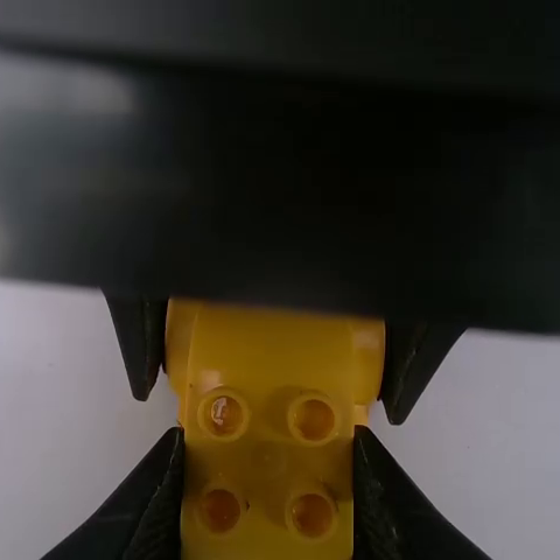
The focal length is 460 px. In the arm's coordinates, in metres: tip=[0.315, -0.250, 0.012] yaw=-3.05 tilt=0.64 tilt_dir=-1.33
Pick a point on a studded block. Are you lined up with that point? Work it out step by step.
Studded block: at (270, 473)
Going straight down, the gripper lands at: (258, 449)
Offset right in the image ≈ 0.004 m
Offset up in the image ≈ -0.001 m
Image right, in the arm's axes = (cos(yaw), sin(yaw)) = (cos(-3.05), sin(-3.05)) = (-0.996, -0.091)
Image up, in the arm's axes = (-sin(yaw), cos(yaw)) = (0.091, -0.996)
Move = offset right × image right + offset up × image up = 0.004 × (-0.996, -0.091) + (-0.001) × (0.091, -0.996) = (-0.004, 0.001) m
Target = tip + move = (0.315, -0.250) + (-0.004, 0.001) = (0.311, -0.249) m
Length of the move = √((-0.004)² + 0.001²) = 0.004 m
Lined up (within 0.02 m)? 0.004 < 0.02, so yes
